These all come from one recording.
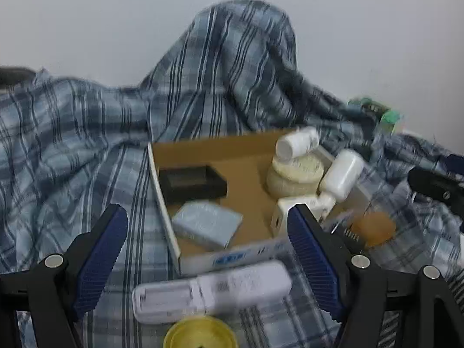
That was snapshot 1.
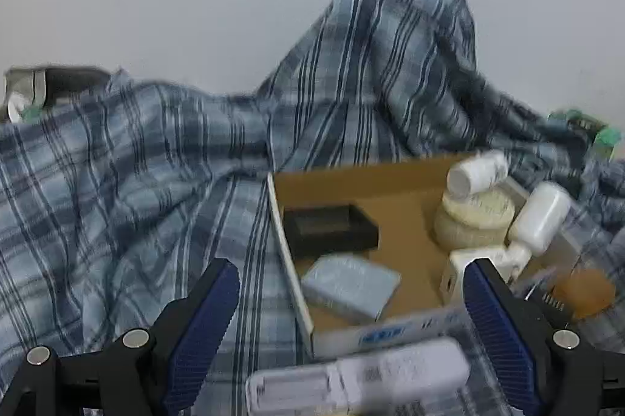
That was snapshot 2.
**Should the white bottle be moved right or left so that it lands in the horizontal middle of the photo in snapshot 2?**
left

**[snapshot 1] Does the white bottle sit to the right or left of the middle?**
right

